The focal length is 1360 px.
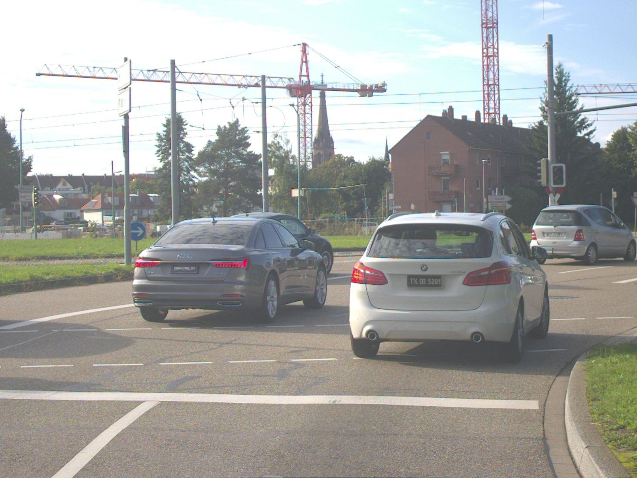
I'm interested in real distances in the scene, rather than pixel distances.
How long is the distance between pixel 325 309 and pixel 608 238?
15.7 meters

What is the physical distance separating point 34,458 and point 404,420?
9.57 feet

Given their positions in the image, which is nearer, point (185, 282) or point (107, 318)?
point (185, 282)

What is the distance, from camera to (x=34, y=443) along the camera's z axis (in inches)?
366

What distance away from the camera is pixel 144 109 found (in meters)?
31.1

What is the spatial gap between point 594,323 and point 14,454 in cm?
1150

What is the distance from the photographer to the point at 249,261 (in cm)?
1778

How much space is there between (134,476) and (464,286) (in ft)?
19.4

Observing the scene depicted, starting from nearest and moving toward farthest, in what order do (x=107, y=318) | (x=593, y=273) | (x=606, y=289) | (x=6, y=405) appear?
1. (x=6, y=405)
2. (x=107, y=318)
3. (x=606, y=289)
4. (x=593, y=273)

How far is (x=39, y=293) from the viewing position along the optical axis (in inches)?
998

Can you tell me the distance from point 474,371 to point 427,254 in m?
1.24

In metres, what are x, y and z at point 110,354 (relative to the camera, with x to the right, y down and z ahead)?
(-2.27, 1.25, 14.88)

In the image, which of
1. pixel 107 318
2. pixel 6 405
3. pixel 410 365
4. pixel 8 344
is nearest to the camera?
pixel 6 405

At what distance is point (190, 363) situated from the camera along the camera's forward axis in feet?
45.9

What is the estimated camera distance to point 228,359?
14.4m

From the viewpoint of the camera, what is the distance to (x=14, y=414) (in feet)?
33.8

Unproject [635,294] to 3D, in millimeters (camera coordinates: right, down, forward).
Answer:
(5734, 992, 24619)

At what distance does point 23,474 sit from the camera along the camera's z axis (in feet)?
26.8

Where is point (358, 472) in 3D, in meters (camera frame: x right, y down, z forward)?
(0.24, 1.40, 8.25)

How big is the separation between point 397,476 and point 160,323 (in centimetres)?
1086

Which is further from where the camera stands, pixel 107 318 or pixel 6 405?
pixel 107 318

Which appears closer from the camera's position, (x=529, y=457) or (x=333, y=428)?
(x=529, y=457)

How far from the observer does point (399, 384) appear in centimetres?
1238
